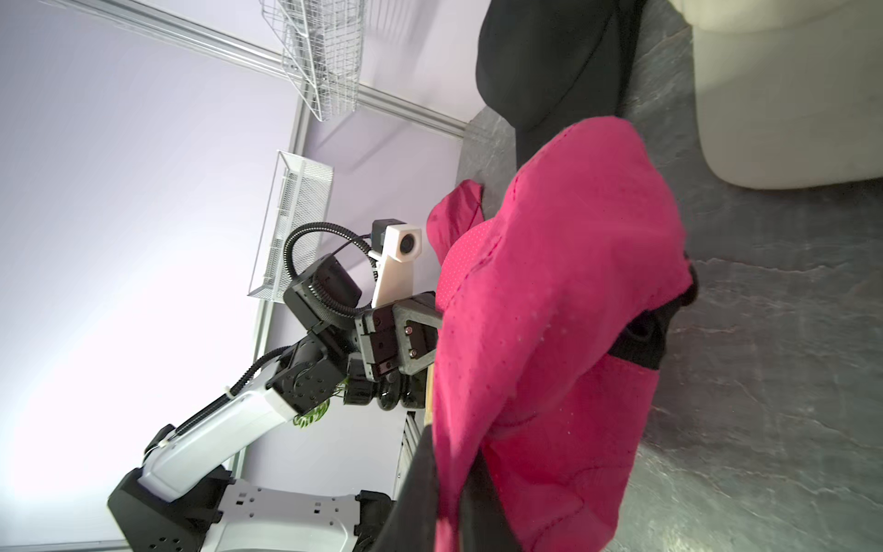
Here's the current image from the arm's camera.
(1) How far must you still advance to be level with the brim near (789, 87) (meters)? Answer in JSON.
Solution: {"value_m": 0.142}
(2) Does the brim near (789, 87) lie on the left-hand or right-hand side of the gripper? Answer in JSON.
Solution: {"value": "right"}
